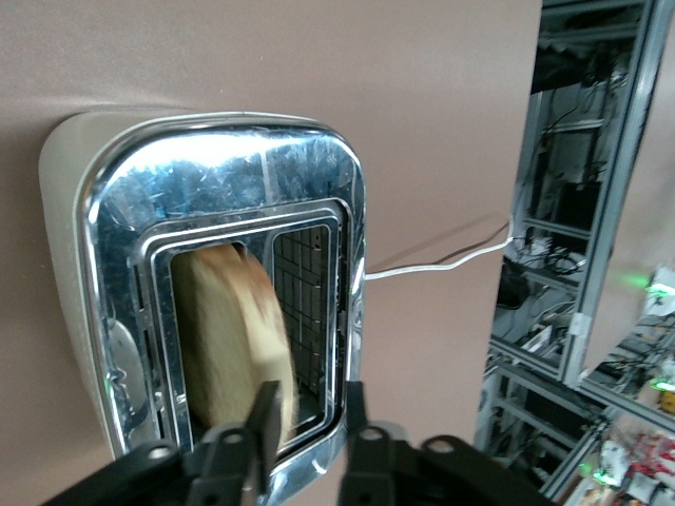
Prompt: Robot, is the bread located at (235, 348) under 90 millimeters from your finger tips? Return JSON.
Response: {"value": true}

